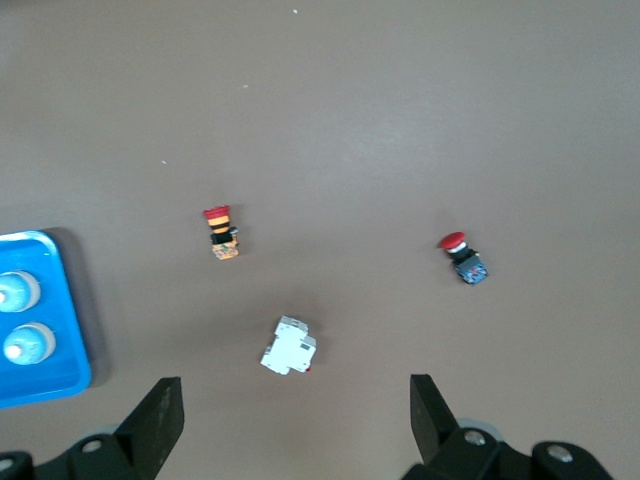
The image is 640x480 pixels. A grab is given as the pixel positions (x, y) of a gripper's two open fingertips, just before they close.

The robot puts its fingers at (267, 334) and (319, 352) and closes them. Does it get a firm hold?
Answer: Yes

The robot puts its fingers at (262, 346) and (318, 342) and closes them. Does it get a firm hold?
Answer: Yes

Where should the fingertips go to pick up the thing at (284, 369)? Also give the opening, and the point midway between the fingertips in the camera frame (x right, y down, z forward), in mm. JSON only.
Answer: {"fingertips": [[269, 333], [317, 355]], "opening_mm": 84, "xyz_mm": [-46, 163, 611]}

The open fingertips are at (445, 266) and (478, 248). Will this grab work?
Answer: Yes

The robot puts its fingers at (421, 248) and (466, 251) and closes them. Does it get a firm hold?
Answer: No

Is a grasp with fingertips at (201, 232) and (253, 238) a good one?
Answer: Yes

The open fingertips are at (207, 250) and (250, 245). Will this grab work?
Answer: Yes

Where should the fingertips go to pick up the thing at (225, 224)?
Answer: [[208, 235], [245, 227]]

